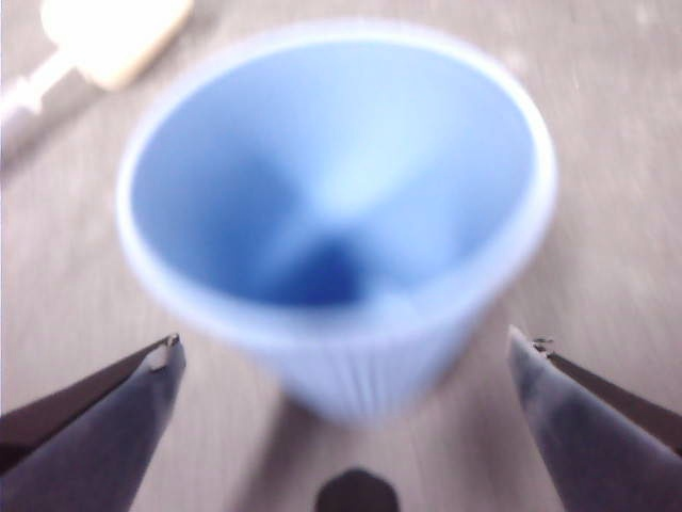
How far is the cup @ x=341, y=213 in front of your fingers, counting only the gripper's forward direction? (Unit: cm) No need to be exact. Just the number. 3
